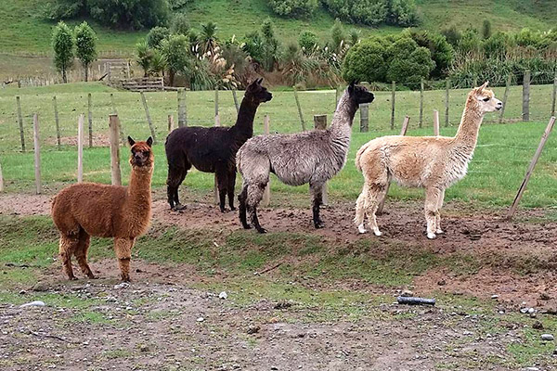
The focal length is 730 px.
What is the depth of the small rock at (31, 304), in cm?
788.3
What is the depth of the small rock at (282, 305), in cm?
769.5
